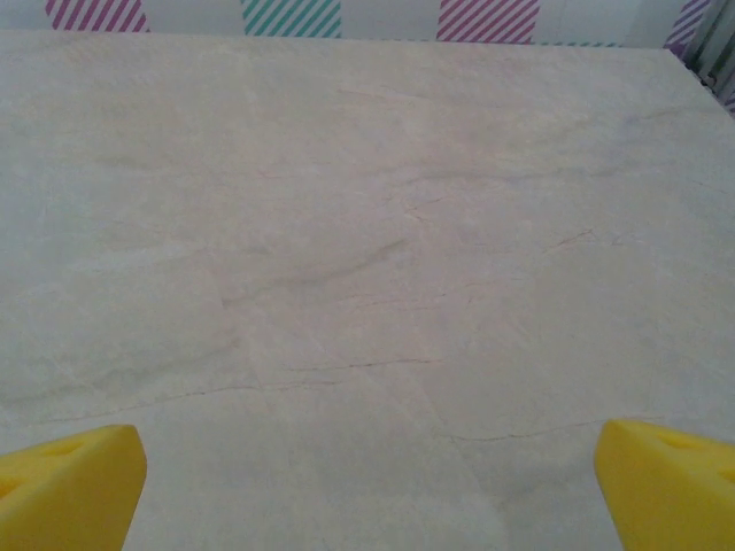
Say which is nearer to the lens: the point at <683, 332> or the point at <138, 110>. Answer in JSON.
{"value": "point at <683, 332>"}

how far the point at <333, 36> from the point at <683, 332>
Report lengths in millimetres. Answer in JSON.
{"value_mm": 369}

If you measured from the camera, would the point at <37, 510> or the point at <333, 36> be closer? Answer in JSON.
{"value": "point at <37, 510>"}

Depth comparison between the point at <376, 362> and the point at <324, 176>: which is farther? Answer in JSON.
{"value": "point at <324, 176>"}

Checking: how far is the point at <298, 130> from my camera right now in millimetres? Answer in JSON.
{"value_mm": 299}

I want to know how far the point at <37, 510> is from the point at <298, 130>. Report lengths in millimetres. Answer in JSON.
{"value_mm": 268}

